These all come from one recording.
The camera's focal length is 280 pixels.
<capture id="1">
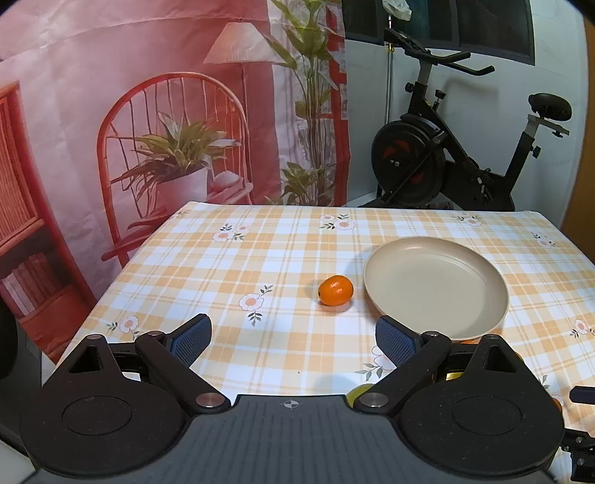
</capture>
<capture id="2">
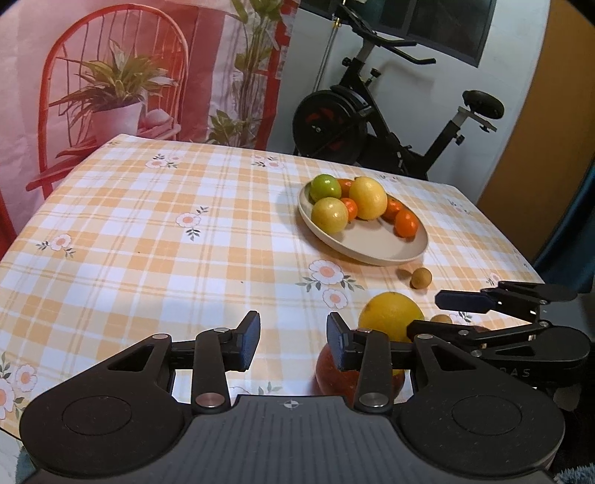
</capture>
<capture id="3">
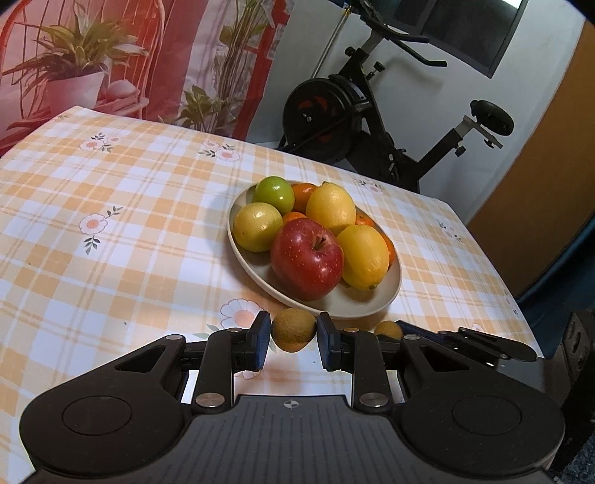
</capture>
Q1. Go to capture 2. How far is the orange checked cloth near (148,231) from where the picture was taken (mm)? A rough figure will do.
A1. 291

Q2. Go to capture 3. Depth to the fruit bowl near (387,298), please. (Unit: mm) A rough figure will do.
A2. 259

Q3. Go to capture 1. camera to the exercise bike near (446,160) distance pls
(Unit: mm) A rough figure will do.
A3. 1155

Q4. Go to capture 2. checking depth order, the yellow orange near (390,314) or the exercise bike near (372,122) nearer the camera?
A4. yellow orange

